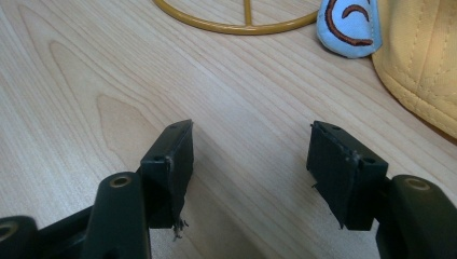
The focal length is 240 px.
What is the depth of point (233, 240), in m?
0.094
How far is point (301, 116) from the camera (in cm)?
12.1
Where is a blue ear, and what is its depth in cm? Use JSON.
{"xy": [350, 27], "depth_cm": 13.2}
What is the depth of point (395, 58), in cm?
11.9
